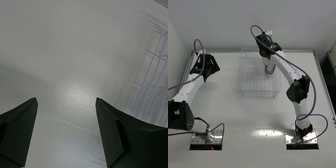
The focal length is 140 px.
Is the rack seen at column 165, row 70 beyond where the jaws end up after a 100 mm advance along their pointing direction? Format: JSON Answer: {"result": true}
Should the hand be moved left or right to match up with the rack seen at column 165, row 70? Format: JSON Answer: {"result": "right"}
